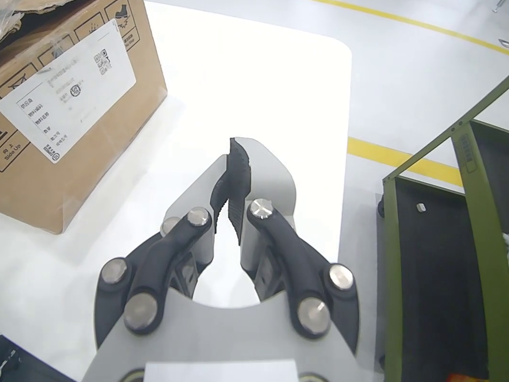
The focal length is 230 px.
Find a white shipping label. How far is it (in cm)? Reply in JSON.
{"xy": [61, 101], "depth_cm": 19.6}
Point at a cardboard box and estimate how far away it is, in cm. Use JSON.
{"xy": [47, 57], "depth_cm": 17.0}
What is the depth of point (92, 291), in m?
0.220
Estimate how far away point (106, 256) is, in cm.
23.8
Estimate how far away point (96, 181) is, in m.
0.275
